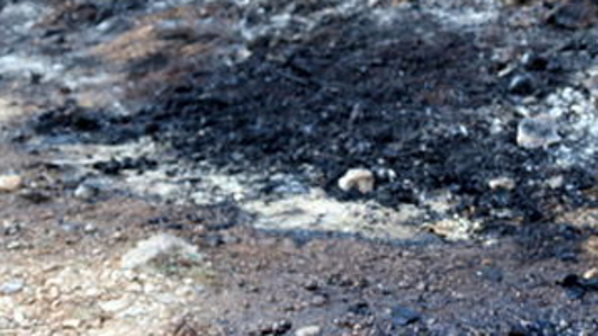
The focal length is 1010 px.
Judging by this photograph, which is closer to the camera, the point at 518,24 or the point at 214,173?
the point at 214,173

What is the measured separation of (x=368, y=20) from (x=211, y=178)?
144 centimetres

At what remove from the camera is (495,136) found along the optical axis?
3511mm

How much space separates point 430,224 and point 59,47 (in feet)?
8.69

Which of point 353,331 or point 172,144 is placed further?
point 172,144

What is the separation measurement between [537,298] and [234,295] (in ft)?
2.54

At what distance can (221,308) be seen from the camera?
258cm

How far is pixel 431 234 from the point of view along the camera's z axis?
3.02 metres

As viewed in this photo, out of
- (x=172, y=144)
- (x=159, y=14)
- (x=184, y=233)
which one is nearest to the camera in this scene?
(x=184, y=233)

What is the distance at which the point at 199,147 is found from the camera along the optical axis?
3665mm

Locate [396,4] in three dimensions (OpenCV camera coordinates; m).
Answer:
(0.45, -0.76, 4.68)

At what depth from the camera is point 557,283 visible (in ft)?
8.94

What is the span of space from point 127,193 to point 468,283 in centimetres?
119

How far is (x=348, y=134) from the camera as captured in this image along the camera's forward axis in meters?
3.63

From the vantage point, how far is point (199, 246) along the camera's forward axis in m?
2.93

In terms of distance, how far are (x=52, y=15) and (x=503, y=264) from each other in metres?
3.49

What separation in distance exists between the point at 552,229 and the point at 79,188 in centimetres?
150

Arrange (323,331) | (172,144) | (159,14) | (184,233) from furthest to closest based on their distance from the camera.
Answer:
(159,14)
(172,144)
(184,233)
(323,331)

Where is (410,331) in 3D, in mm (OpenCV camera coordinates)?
(267, 394, 2504)

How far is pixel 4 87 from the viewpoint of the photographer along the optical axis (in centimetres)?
449

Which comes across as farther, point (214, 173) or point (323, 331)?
point (214, 173)

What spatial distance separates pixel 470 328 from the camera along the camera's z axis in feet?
8.27

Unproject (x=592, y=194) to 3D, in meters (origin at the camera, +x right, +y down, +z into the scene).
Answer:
(0.89, 0.08, 3.15)
